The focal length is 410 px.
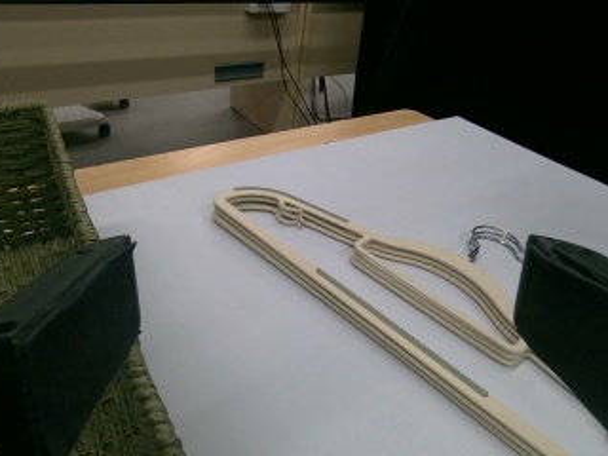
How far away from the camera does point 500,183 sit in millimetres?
538

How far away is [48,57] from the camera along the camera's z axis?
119.2cm

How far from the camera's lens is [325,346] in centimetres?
29.7

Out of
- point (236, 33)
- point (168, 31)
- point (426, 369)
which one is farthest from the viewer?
point (236, 33)

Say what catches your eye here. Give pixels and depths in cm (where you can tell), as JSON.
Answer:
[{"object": "hangers", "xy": [377, 272]}, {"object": "hook", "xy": [494, 236], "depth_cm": 43.9}]

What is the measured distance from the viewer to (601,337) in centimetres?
7.2

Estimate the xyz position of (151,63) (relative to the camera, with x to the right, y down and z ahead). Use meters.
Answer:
(-0.520, -0.559, 1.372)

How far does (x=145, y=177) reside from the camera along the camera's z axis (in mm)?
485

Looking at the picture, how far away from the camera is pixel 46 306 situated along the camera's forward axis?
63mm

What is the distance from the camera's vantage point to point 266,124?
198.7 cm

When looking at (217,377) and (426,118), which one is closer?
(217,377)

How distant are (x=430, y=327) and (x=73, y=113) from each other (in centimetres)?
183.6

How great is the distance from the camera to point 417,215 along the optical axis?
1.485 ft

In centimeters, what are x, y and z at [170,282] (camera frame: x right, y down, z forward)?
(-10.8, 4.4, 32.8)

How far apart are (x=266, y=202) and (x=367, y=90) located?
50.40 inches

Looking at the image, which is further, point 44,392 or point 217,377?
point 217,377

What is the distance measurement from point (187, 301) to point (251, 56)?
1.451 meters

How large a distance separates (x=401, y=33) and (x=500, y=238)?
3.807 feet
